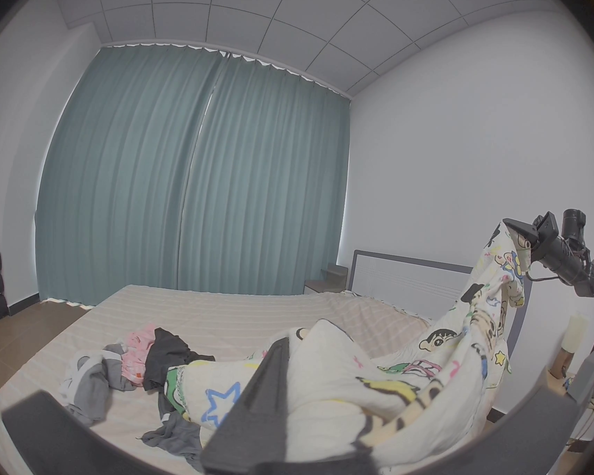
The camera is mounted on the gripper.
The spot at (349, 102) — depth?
82.7 inches.

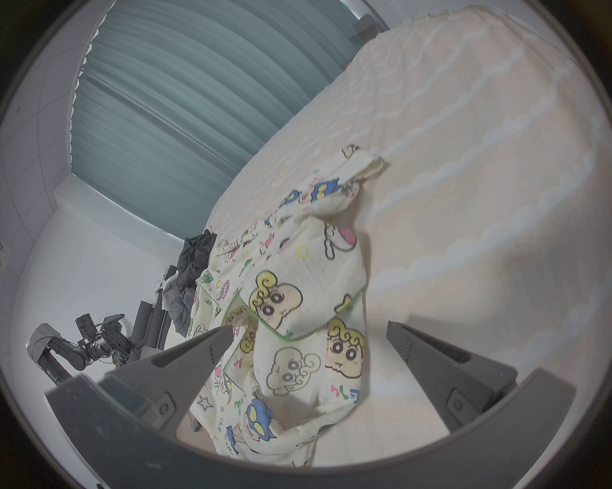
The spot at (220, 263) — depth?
16.8 inches.

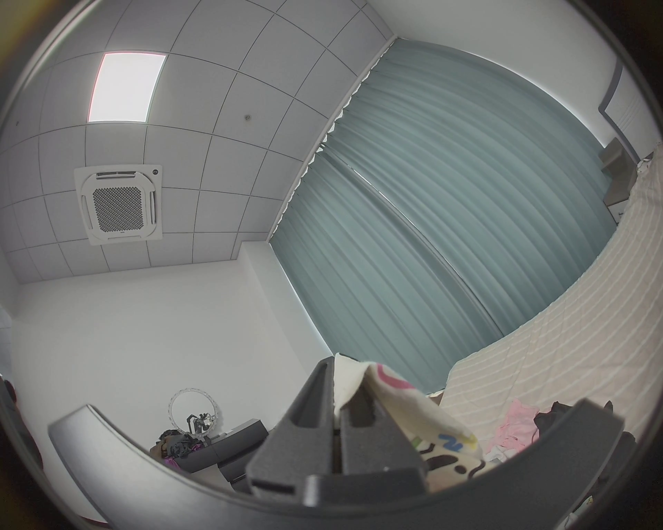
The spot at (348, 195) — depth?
69.3 inches.

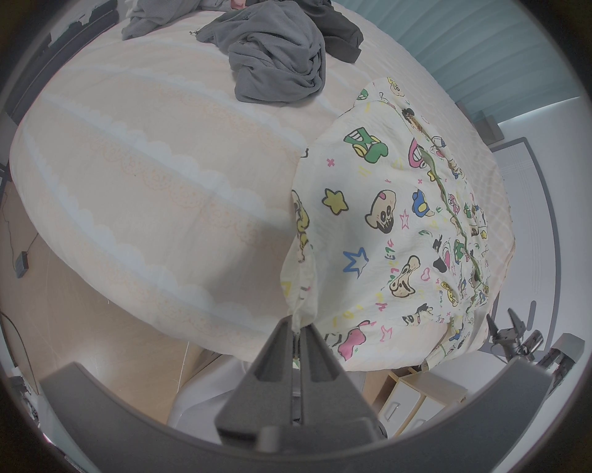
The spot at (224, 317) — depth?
4.0 inches.

